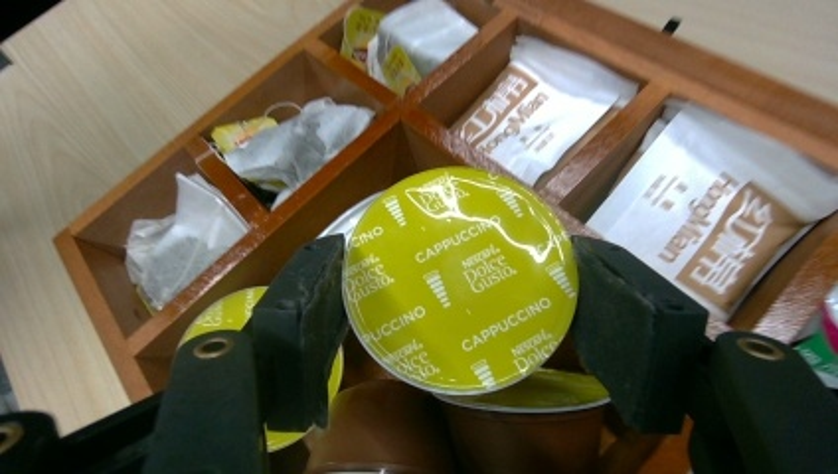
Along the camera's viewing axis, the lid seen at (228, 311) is 0.145 m out.
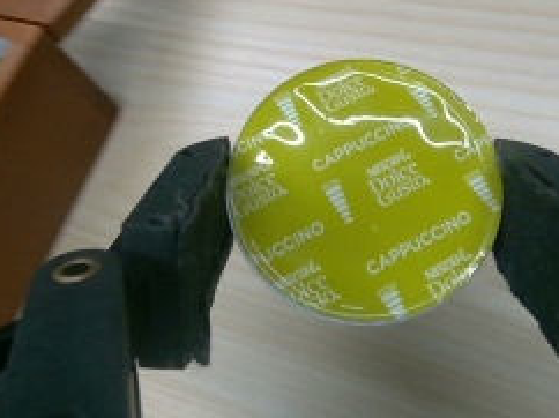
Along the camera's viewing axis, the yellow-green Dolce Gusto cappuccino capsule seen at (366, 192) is 0.083 m out.
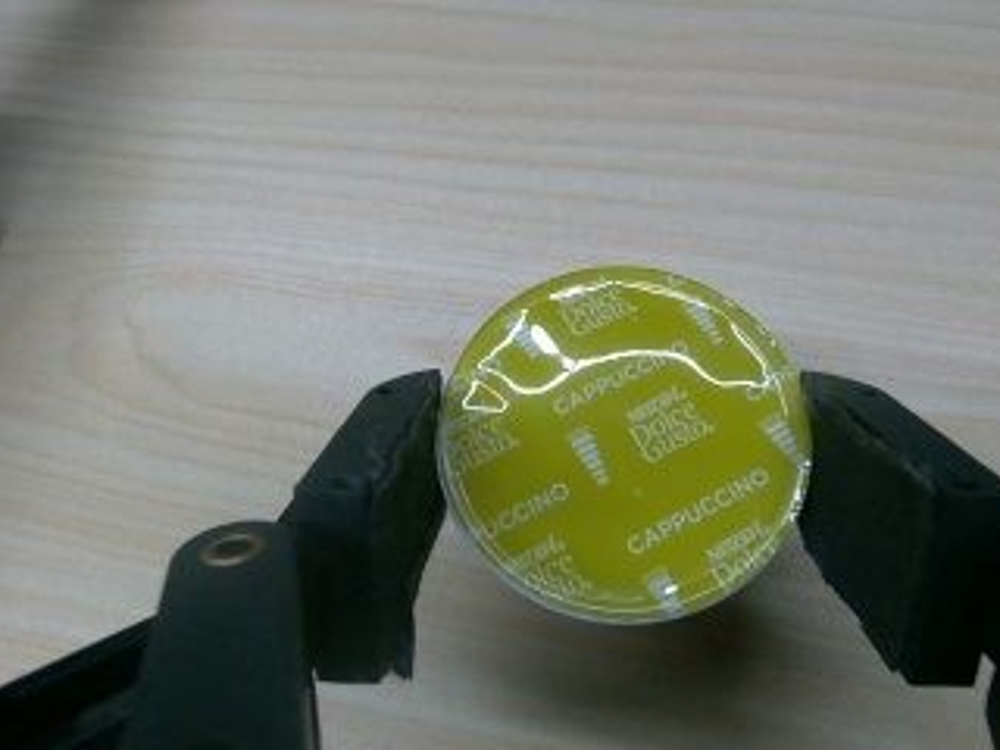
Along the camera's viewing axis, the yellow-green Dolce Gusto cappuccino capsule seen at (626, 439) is 0.082 m out.
